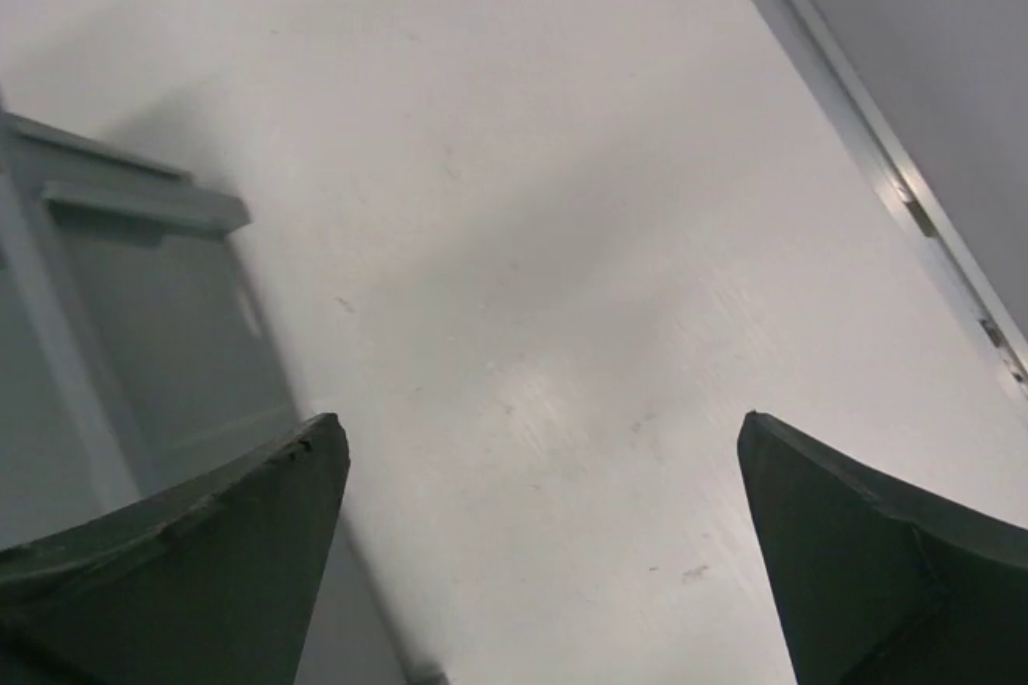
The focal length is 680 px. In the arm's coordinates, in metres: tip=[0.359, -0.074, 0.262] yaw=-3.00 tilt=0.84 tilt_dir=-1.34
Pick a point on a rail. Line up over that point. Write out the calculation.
Rail: at (950, 257)
Where the gripper would land: (590, 353)
Error right in the image ≈ 0.199 m
Error up in the image ≈ 0.054 m
Image right, in the arm's axes = (cos(yaw), sin(yaw)) = (cos(-3.00), sin(-3.00)) = (-0.990, -0.141)
Image up, in the arm's axes = (-sin(yaw), cos(yaw)) = (0.141, -0.990)
Move = error right · image right + error up · image up = 0.199 · (-0.990, -0.141) + 0.054 · (0.141, -0.990) = (-0.189, -0.082) m
New position = tip + move = (0.359, -0.074) + (-0.189, -0.082) = (0.170, -0.156) m
Distance to move = √((-0.189)² + (-0.082)²) = 0.206 m
Lined up already (within 0.02 m)? 0.206 ≥ 0.02, so no
